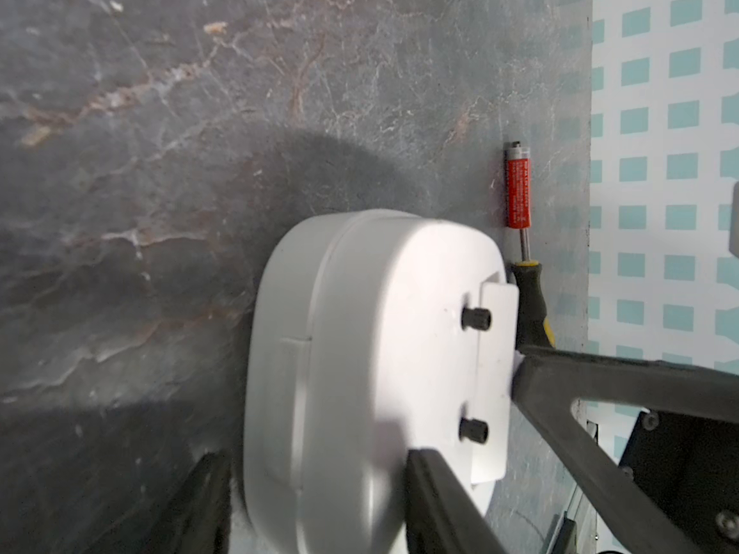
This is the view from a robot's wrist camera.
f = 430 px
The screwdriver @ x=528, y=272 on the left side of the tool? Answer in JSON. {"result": false}
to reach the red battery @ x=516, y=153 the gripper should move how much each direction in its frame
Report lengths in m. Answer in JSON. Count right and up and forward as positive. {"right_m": 0.129, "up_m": 0.010, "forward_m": 0.200}
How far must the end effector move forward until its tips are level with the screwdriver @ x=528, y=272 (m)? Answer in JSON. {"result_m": 0.177}
